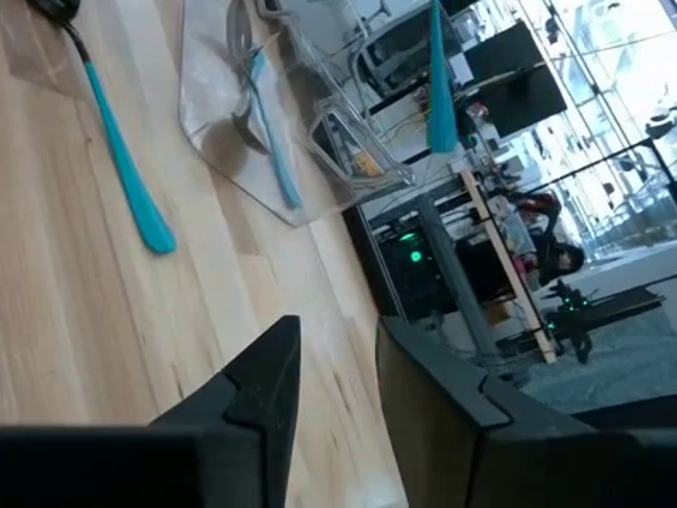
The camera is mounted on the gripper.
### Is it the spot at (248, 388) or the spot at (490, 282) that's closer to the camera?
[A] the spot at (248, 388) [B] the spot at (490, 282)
A

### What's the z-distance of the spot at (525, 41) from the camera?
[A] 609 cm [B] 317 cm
B

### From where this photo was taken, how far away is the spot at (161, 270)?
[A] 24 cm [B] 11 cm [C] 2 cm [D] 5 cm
A

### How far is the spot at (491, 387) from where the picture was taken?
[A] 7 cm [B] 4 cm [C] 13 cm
A

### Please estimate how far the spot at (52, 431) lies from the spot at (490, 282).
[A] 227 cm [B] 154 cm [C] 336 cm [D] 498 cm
C

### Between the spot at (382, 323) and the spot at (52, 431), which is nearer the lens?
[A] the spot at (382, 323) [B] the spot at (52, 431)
B

